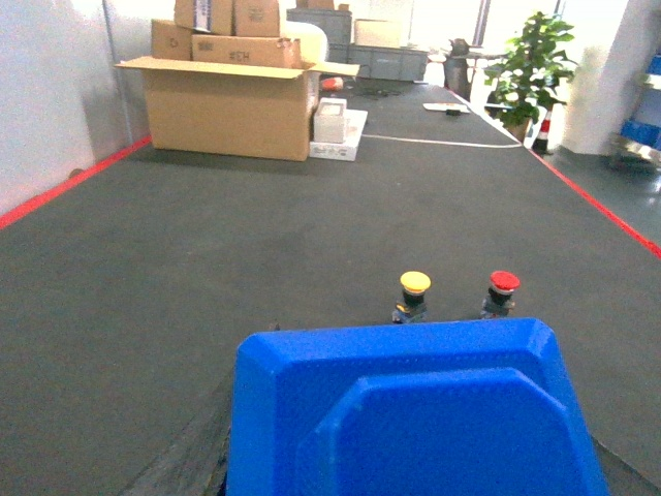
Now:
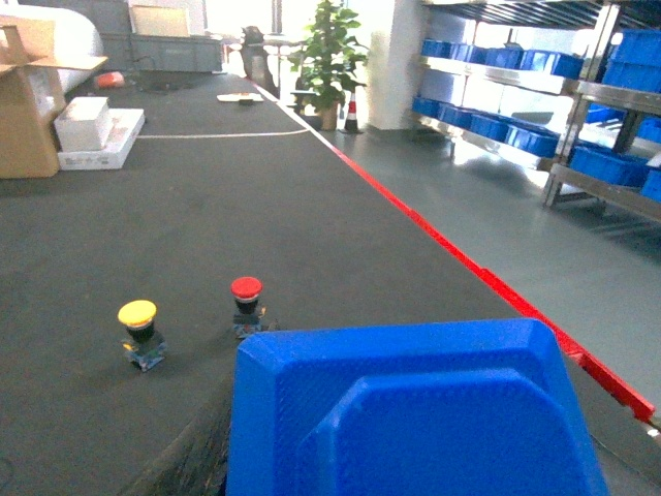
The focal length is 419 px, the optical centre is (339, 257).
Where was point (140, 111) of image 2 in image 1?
[365, 113]
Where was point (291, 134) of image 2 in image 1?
[504, 148]
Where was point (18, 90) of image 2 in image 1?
[299, 90]
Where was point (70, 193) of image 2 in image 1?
[319, 176]
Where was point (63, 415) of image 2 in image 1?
hidden
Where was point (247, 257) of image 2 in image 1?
[478, 256]
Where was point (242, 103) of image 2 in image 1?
[449, 113]
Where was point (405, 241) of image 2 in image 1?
[644, 271]
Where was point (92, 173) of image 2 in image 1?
[332, 161]
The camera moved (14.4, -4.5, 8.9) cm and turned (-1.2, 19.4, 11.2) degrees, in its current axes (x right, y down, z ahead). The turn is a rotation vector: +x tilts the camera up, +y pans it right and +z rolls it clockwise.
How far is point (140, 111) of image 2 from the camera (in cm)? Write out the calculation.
Match in image 1: (365, 113)
Lens distortion: small
Corrected for the turn = (365, 113) rotated by (1.2, -19.4, -11.2) degrees = (189, 108)
Shift in x = 189 − 140 = 49 px
Pixels from centre = 189 − 339 = -150 px
Depth = (focal length × move right − pixels from centre × move ahead) / shift = (419 × 14.4 − (-150) × 8.9) / 49 = (6033.6 − (-1335)) / 49 = 7368.6 / 49 = 150.4 cm
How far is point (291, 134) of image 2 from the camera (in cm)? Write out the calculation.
Match in image 1: (504, 148)
Lens distortion: small
Corrected for the turn = (504, 148) rotated by (1.2, -19.4, -11.2) degrees = (332, 131)
Shift in x = 332 − 291 = 41 px
Pixels from centre = 332 − 339 = -7 px
Depth = (focal length × move right − pixels from centre × move ahead) / shift = (419 × 14.4 − (-7) × 8.9) / 41 = (6033.6 − (-62.3)) / 41 = 6095.9 / 41 = 148.7 cm
